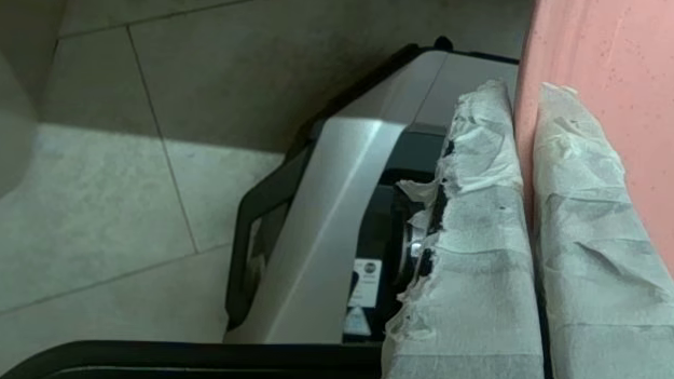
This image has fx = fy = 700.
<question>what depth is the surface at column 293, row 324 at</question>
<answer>817mm.</answer>
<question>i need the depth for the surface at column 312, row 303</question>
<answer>Roughly 821mm.</answer>
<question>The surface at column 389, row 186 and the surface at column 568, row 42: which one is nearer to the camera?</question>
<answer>The surface at column 568, row 42, I think.</answer>
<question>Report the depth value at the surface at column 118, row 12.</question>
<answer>About 965mm from the camera.</answer>
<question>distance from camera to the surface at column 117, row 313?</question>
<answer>Looks like 1045mm.</answer>
